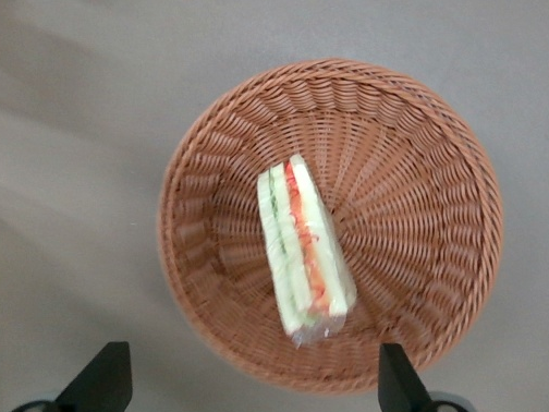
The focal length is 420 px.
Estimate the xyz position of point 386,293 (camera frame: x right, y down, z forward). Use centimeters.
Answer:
(10.8, 8.5, 40.3)

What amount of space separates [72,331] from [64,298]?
40 millimetres

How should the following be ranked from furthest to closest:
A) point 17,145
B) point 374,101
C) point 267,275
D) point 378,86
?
point 17,145, point 267,275, point 374,101, point 378,86

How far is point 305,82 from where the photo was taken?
0.347 m

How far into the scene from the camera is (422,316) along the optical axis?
383mm

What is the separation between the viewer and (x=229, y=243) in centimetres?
41.8

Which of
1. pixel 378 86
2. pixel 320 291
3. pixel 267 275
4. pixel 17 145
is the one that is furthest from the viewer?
pixel 17 145

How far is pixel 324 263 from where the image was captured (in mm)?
311

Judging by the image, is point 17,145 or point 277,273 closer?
point 277,273

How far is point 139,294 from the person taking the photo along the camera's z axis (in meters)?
0.454

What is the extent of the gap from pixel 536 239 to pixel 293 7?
0.315m

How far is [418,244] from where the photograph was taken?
1.288 feet

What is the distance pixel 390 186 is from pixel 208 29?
224 mm

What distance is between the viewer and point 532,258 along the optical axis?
0.394 metres

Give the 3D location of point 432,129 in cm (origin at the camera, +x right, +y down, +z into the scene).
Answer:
(12.9, -6.2, 33.9)

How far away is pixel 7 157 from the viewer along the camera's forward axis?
0.447 meters

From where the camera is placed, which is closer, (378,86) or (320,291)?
(320,291)

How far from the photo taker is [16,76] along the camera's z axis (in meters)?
0.431

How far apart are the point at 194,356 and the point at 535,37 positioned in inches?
17.87

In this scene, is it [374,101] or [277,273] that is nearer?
[277,273]

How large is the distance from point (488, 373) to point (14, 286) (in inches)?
20.23

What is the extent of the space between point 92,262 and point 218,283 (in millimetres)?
145

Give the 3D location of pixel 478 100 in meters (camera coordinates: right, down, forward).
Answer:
(0.186, -0.096, 0.378)
